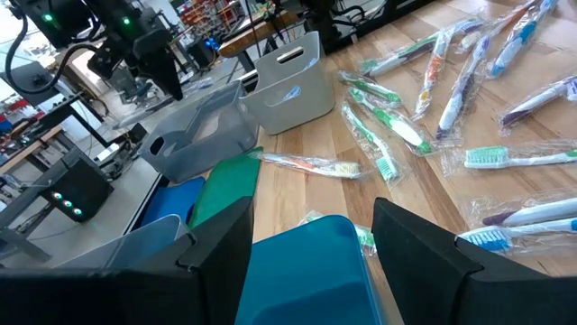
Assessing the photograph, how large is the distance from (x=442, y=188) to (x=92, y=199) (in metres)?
3.757

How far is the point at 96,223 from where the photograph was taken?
296.0 cm

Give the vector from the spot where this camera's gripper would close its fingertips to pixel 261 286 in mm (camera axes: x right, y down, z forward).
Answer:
(-34, 78, 124)

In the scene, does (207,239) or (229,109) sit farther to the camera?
(229,109)

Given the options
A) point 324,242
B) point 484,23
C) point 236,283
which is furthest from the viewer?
point 484,23

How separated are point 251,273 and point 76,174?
12.055ft

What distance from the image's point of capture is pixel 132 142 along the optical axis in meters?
4.345

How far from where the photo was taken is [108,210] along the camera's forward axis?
10.109 ft

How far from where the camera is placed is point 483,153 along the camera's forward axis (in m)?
0.254

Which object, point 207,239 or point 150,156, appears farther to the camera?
point 150,156

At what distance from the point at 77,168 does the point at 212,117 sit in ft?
10.566

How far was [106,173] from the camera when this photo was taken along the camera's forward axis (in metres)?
3.696

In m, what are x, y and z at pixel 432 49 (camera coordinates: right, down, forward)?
(0.224, -0.183, 0.458)

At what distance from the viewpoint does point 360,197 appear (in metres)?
0.297

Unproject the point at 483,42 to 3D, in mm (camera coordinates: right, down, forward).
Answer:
(252, -159, 376)

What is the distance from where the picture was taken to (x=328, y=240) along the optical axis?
200mm

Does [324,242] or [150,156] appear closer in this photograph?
[324,242]

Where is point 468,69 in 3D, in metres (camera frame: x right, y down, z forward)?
(0.225, -0.122, 0.367)

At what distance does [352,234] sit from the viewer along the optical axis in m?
0.193

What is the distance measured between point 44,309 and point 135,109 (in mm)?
5470

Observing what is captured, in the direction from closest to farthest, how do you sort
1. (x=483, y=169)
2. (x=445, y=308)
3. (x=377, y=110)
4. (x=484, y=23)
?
(x=445, y=308) < (x=483, y=169) < (x=377, y=110) < (x=484, y=23)

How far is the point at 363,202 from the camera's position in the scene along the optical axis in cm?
29.0

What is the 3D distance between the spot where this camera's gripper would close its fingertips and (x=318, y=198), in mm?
218

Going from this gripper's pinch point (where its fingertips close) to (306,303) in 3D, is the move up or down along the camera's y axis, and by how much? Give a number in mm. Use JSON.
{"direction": "down", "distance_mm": 93}

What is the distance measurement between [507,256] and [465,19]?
42.5 cm

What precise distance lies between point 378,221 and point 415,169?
0.214 m

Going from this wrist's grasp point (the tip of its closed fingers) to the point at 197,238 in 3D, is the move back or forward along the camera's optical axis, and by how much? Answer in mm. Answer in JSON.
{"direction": "back", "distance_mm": 37}
